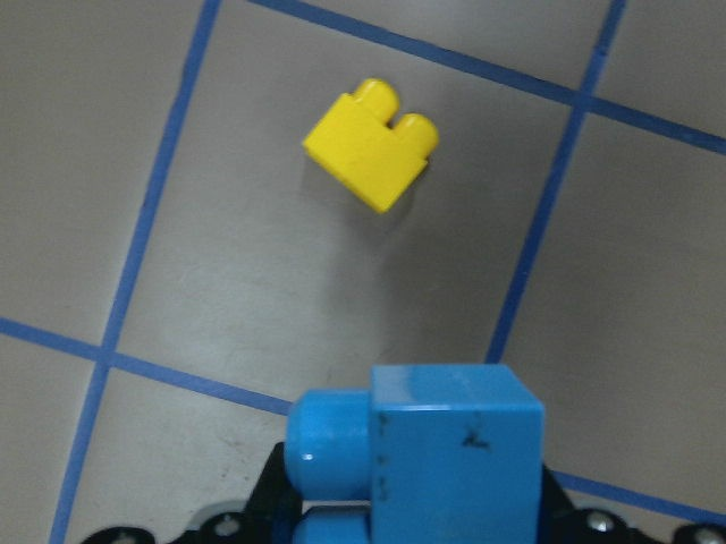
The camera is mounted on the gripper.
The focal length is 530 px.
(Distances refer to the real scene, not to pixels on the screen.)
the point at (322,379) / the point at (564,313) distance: 16.4 cm.
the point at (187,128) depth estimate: 32.9 cm.
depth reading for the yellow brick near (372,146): 30.2 cm.
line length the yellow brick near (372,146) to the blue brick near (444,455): 21.8 cm.
